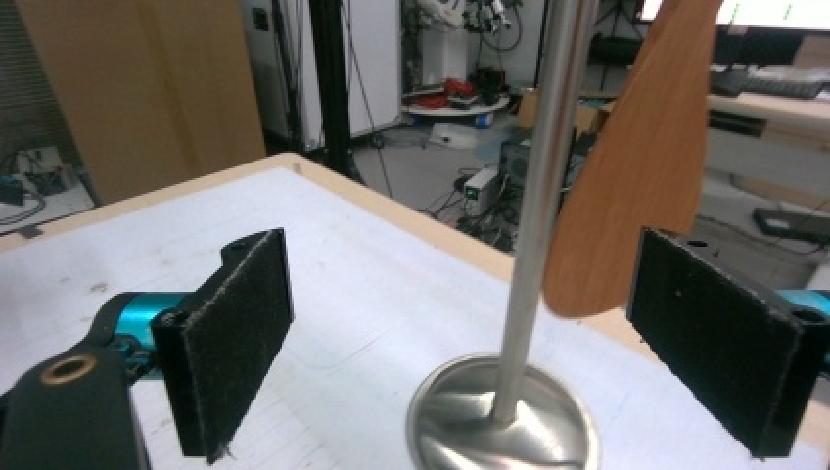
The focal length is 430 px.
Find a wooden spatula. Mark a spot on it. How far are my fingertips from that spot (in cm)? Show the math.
Where the fingertips would meet: at (448, 259), depth ≈ 11.2 cm
Wooden spatula: at (635, 190), depth ≈ 16.2 cm
Ahead = object depth − fingertip depth = 16.2 − 11.2 = 5.0 cm
Right of the fingertips ≈ 7.5 cm
Down from the fingertips ≈ -2.3 cm
Distance = √(ahead² + right² + down²) = √(5.0² + 7.5² + (-2.3)²) = 9.3 cm
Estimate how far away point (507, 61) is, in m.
3.463
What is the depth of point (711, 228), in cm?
187.2
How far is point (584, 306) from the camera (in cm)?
18.5
